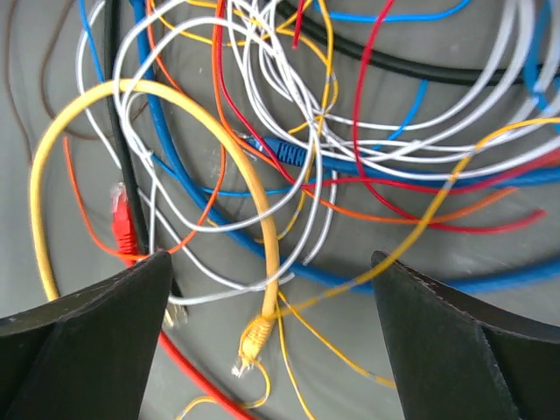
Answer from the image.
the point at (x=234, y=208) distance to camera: 18 cm
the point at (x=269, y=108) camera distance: 16 cm
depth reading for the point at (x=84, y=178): 21 cm
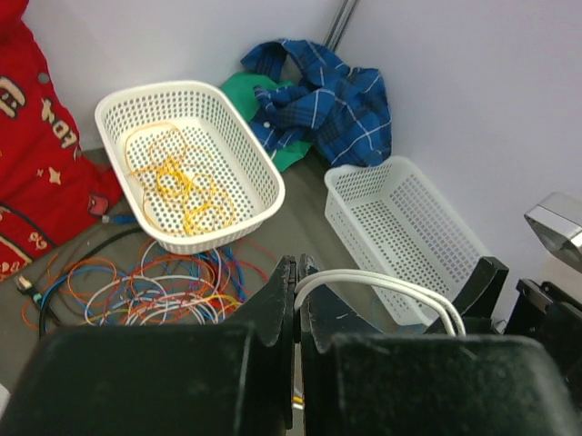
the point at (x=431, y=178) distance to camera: 79 cm
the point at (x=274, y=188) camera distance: 62 cm
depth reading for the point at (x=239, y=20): 68 cm
